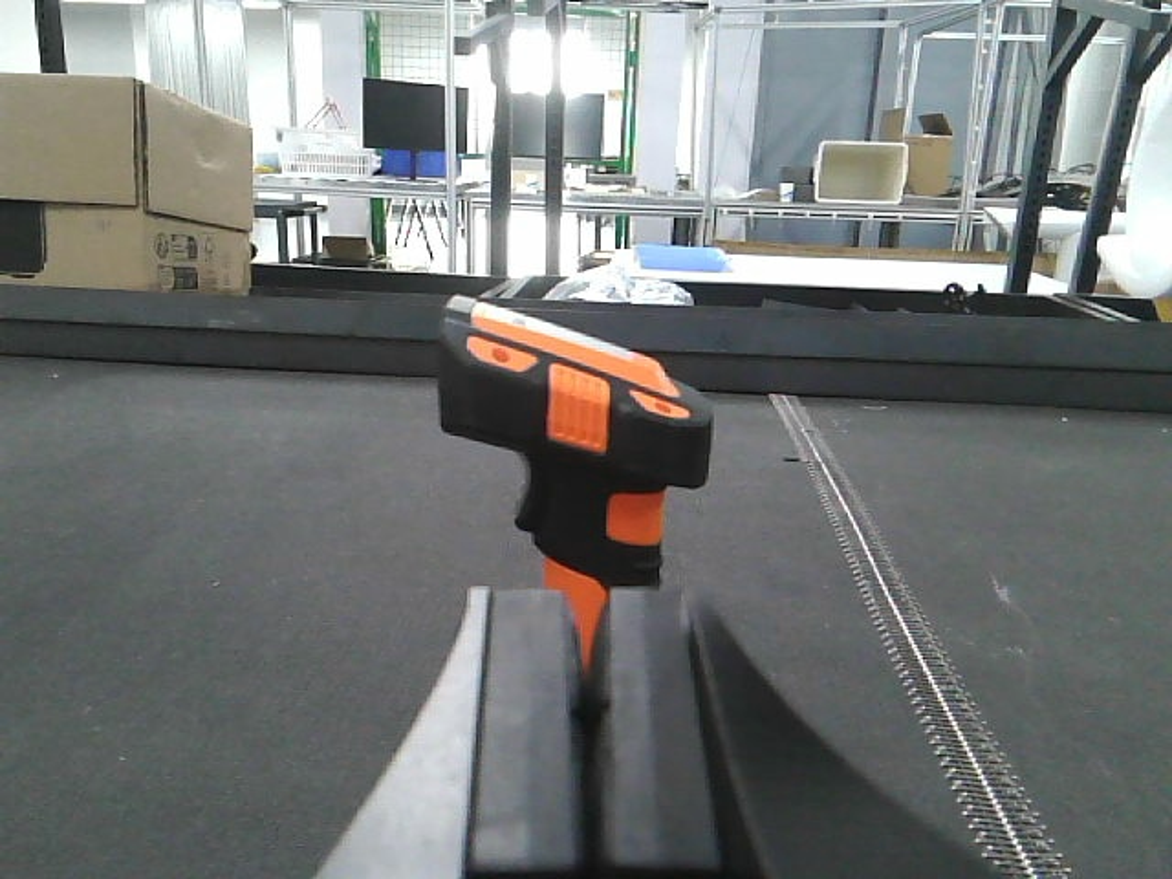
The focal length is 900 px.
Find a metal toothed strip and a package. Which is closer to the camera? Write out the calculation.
Metal toothed strip: at (1011, 837), depth ≈ 34.1 cm
Package: at (123, 178), depth ≈ 96.0 cm
Depths: 34.1 < 96.0
Closer: metal toothed strip
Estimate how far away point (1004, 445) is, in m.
0.799
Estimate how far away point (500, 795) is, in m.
0.084
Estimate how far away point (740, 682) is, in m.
0.100
